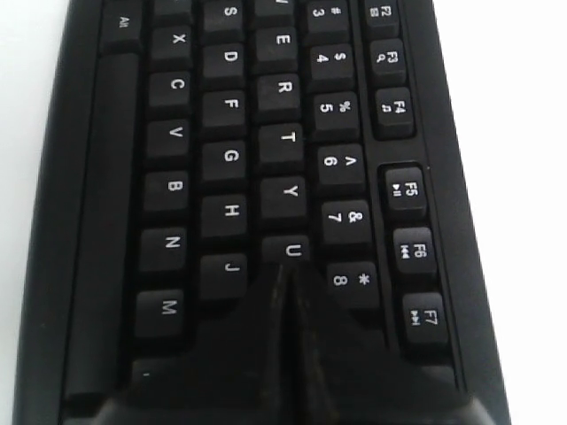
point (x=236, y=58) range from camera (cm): 15
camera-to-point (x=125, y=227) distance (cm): 14
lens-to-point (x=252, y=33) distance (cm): 16
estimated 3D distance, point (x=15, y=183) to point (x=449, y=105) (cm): 16
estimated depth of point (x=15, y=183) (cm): 17
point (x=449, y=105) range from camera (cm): 14
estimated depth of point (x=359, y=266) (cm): 13
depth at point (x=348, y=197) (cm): 14
